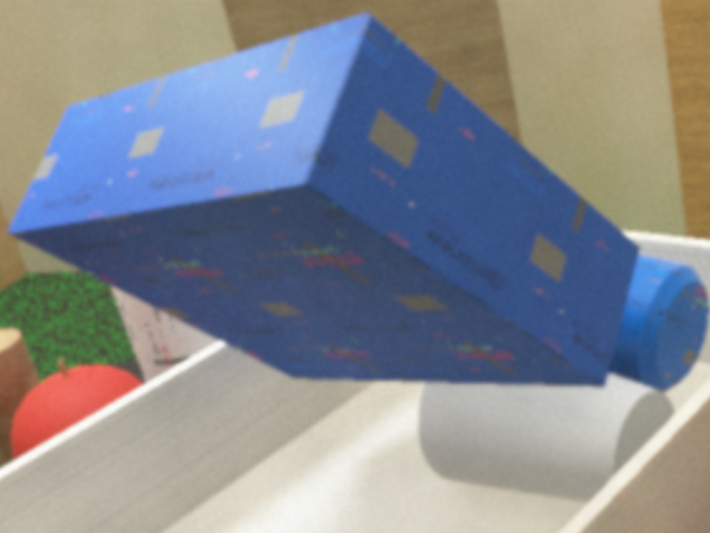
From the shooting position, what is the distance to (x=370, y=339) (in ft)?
1.501

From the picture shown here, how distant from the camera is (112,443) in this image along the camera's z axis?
0.529 m

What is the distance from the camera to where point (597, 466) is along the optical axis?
1.430 ft

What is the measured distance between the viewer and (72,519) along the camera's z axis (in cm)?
51.9

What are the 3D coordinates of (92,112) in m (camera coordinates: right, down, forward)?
(-0.108, -0.064, 0.477)

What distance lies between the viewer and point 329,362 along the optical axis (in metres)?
0.514

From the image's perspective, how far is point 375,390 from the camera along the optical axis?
0.637 m

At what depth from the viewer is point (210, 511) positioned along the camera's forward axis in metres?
0.561

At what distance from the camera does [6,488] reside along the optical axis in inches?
19.52

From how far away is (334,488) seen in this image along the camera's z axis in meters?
0.551
